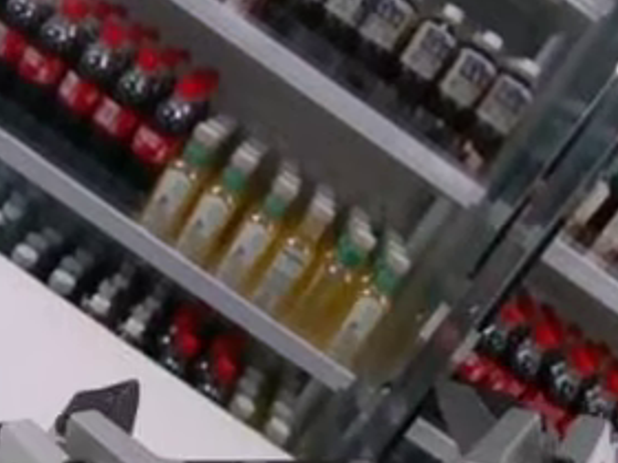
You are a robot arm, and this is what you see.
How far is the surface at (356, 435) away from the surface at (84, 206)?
The distance from the surface at (356, 435) to the surface at (84, 206) is 538 millimetres.
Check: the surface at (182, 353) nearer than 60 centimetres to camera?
No.
